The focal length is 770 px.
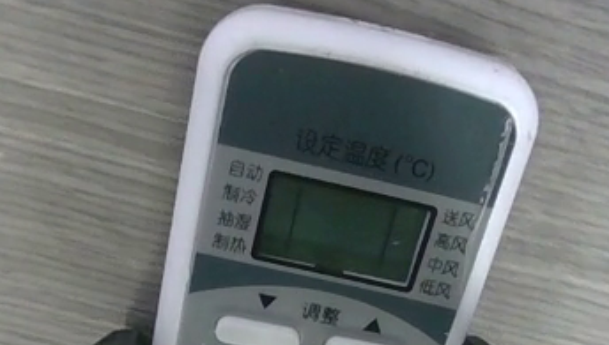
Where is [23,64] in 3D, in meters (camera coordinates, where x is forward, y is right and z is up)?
(0.132, -0.047, 0.018)

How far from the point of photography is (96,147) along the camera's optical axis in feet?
0.45

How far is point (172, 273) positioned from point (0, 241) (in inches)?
1.47

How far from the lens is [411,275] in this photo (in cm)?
12.4

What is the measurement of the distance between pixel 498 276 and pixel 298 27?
0.06 meters

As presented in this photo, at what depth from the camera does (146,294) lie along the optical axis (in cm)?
14.5

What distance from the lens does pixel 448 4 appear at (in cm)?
13.1

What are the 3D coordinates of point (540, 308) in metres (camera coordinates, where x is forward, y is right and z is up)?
(0.148, 0.047, -0.027)

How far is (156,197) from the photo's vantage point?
0.14m

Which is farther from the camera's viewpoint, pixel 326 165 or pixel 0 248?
pixel 0 248

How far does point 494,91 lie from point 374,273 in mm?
34

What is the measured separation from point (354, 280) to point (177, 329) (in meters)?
0.03

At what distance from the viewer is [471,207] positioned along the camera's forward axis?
121 mm

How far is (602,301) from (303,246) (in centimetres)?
6.6

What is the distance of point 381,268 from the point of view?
4.86 inches

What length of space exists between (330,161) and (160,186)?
0.119ft

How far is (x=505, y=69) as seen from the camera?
0.12 metres

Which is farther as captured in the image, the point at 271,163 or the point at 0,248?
the point at 0,248

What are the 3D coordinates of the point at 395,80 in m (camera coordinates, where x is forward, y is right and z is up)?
(0.115, 0.013, 0.013)

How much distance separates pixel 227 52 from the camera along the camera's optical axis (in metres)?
0.12

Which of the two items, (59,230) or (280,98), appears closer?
(280,98)
